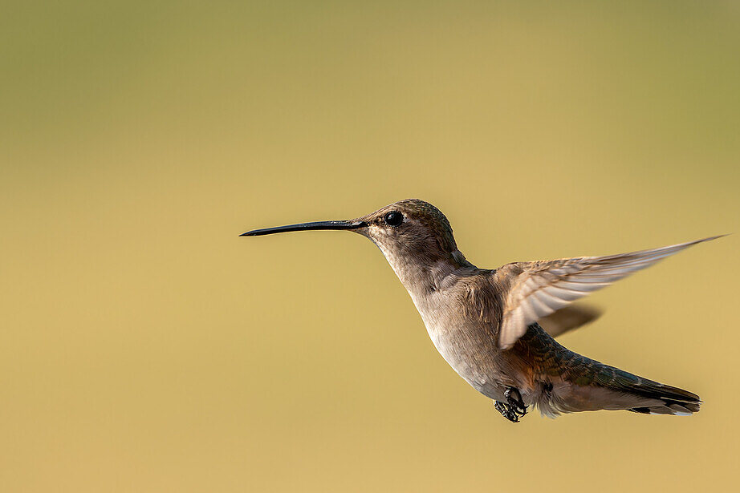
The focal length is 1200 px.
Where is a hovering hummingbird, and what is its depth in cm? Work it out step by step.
Position in the image: (509, 316)
Edge pixels: (250, 231), (696, 411)
Span in pixels = sqrt((696 - 250)^2 + (411 - 231)^2) = 481 px
Actual span: about 9.0 cm
Distance = focal length * actual span / span in pixels = 1200 * 9.0 / 481 = 22.5 cm
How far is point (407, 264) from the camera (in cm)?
22.5
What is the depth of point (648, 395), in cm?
22.9
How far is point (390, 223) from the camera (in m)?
0.223
